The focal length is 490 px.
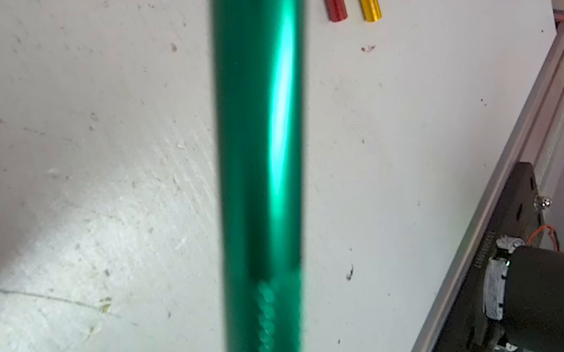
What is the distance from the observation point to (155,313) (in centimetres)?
15.7

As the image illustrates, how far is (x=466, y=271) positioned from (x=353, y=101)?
0.522 feet

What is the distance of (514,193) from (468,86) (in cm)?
9.5

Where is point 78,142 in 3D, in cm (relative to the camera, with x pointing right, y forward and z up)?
(-5.6, 13.2, 0.9)

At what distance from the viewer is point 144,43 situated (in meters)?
0.144

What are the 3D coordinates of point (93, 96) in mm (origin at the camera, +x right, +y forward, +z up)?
(-54, 134, 22)

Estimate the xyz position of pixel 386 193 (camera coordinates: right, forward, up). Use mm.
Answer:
(52, 255, -7)

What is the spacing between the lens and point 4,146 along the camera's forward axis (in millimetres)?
118

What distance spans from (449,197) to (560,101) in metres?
0.253

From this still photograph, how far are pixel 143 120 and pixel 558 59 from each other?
463mm

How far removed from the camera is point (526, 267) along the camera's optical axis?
32.7 cm

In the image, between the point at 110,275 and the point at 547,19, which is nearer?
the point at 110,275

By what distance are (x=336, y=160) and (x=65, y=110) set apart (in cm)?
12.5

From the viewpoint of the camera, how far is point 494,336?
1.089 feet

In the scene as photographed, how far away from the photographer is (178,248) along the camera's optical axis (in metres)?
0.161

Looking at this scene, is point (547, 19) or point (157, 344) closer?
point (157, 344)

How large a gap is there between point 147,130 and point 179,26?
33mm

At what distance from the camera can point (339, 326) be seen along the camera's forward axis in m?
0.231

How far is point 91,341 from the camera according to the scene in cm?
14.2

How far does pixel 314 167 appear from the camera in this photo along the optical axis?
0.209 m
